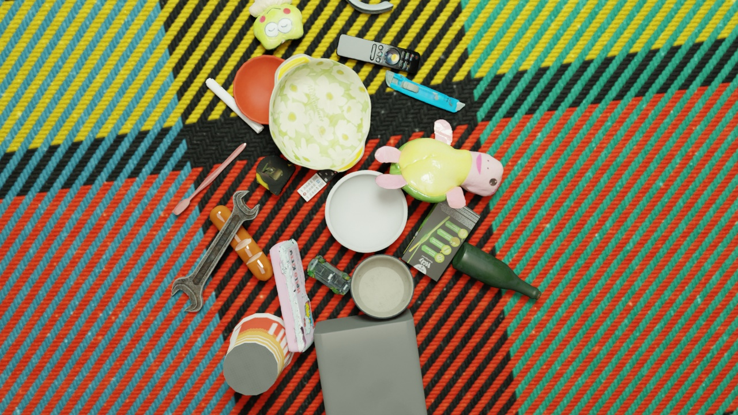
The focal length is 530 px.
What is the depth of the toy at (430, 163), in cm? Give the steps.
Edges: (378, 148), (498, 188)
True span parallel to the image plane ≈ 22.5 cm
Apparent span = √((498 - 378)² + (188 - 148)²) = 126 px
Depth = focal length · true span / apparent span = 530 · 22.5 / 126 = 94.6 cm
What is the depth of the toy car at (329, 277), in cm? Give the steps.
Edges: (309, 262), (349, 289)
True span parallel to the image plane ≈ 8.9 cm
Apparent span = √((349 - 309)² + (289 - 262)²) = 48 px
Depth = focal length · true span / apparent span = 530 · 8.9 / 48 = 98.3 cm
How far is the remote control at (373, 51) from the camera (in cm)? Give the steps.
Edges: (338, 44), (419, 63)
True span parallel to the image plane ≈ 15.2 cm
Apparent span = √((419 - 338)² + (63 - 44)²) = 83 px
Depth = focal length · true span / apparent span = 530 · 15.2 / 83 = 97.1 cm
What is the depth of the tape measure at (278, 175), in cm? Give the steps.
Edges: (283, 158), (264, 186)
True span parallel to the image plane ≈ 6.3 cm
Apparent span = √((283 - 264)² + (186 - 158)²) = 34 px
Depth = focal length · true span / apparent span = 530 · 6.3 / 34 = 98.2 cm
